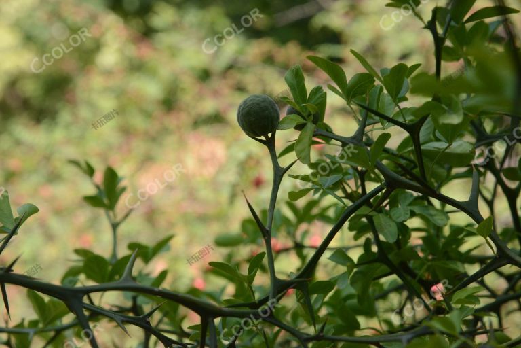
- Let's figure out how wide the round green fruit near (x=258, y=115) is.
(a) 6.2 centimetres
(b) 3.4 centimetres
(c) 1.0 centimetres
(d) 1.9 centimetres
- (b)
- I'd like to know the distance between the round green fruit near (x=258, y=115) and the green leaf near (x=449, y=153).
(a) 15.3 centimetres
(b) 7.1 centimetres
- (a)
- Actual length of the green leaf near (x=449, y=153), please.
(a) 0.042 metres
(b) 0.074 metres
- (a)
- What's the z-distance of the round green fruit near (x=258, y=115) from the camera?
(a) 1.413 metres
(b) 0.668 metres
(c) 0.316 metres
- (b)
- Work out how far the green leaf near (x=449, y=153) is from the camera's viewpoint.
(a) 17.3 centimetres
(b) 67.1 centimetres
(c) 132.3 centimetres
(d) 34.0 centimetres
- (b)
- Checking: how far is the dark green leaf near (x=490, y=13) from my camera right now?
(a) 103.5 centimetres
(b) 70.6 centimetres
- (b)
